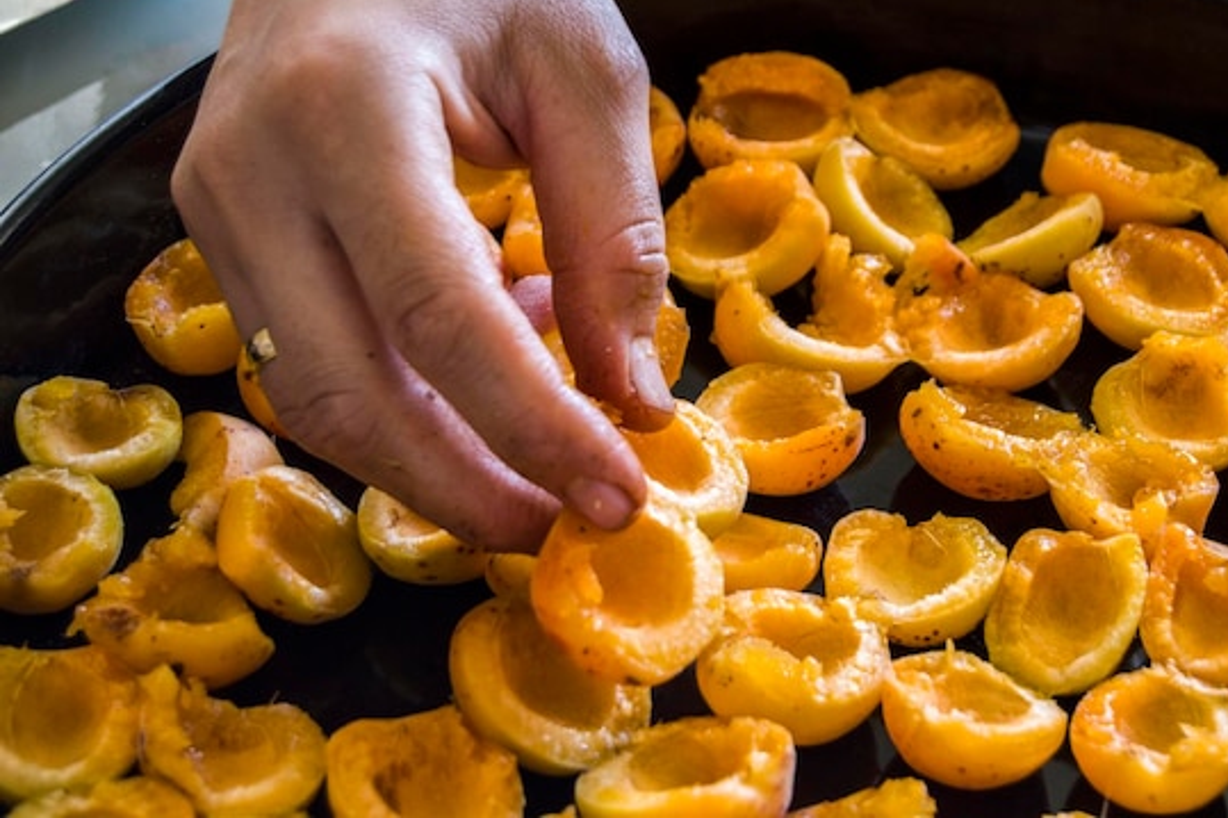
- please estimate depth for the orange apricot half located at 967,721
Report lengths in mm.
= 494
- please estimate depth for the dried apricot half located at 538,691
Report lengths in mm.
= 508
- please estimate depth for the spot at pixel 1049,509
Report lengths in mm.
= 556
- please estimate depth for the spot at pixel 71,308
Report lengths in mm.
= 574
